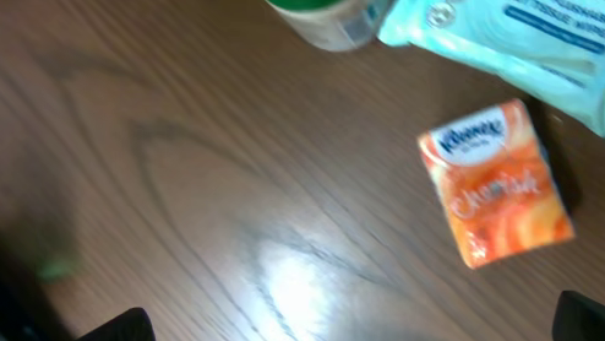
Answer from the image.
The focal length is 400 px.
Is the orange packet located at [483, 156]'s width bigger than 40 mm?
yes

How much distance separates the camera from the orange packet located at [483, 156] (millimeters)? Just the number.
193

